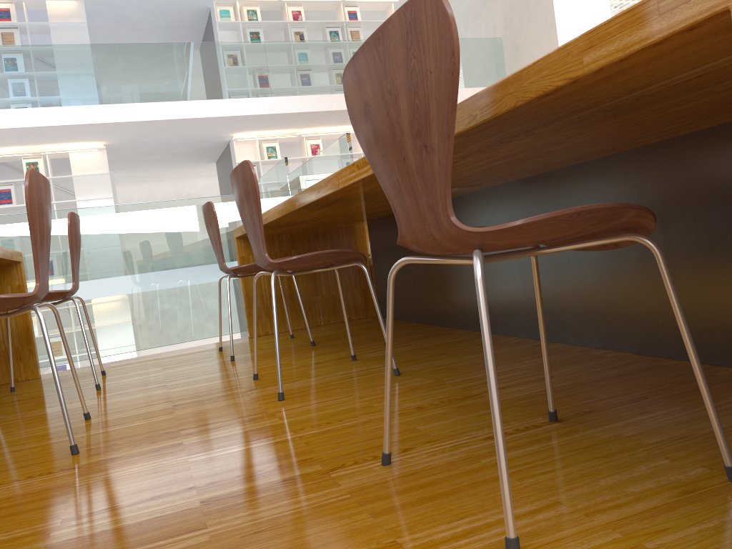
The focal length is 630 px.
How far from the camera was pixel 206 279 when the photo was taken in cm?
347

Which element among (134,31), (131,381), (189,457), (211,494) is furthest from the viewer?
(134,31)

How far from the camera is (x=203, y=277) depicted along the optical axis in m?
3.46

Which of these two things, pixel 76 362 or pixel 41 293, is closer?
pixel 41 293

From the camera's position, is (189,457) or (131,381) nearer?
(189,457)

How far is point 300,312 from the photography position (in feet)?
11.8

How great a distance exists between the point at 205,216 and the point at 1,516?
185 cm

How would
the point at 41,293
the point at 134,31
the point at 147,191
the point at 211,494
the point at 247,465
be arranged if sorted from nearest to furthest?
the point at 211,494
the point at 247,465
the point at 41,293
the point at 134,31
the point at 147,191

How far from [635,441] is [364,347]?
62.1 inches

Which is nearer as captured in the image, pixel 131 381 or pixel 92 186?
pixel 131 381

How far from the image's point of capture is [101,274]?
10.7ft

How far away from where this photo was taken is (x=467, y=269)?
2.59 meters

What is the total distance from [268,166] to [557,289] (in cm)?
1105

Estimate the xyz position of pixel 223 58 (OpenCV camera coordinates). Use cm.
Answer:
(-184, -277, 816)

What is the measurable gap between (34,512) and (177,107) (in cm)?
738

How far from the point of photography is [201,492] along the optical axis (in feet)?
3.68

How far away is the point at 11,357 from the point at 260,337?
1208 mm

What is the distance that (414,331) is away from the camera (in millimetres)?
2859

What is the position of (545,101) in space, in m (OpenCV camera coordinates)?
(0.25, -0.24, 0.88)

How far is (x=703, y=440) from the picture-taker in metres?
1.04

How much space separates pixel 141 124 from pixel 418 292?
19.7ft

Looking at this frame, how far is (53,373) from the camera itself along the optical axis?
1522 millimetres

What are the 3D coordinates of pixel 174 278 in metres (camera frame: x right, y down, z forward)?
(-1.02, 0.02, 3.40)
